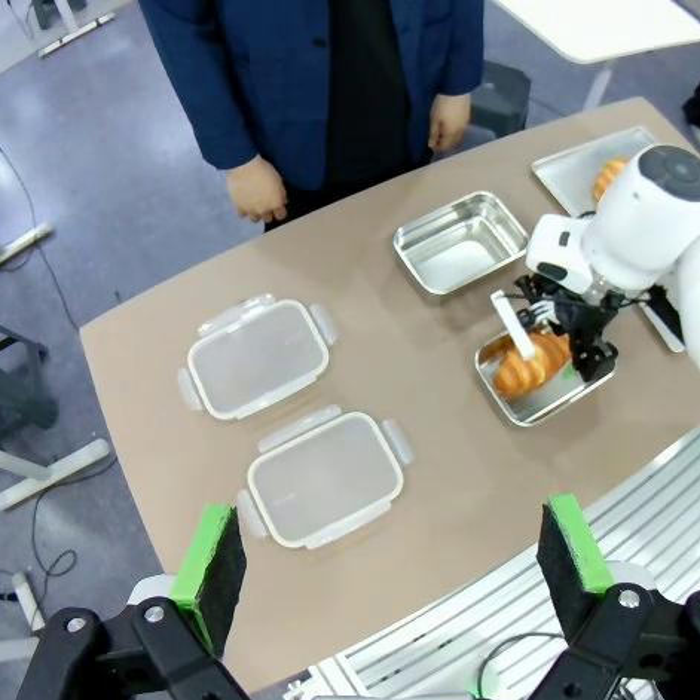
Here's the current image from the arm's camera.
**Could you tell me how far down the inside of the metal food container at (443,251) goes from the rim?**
53 mm

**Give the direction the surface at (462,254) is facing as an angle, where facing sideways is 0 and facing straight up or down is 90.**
87 degrees

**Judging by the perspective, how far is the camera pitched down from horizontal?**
68 degrees

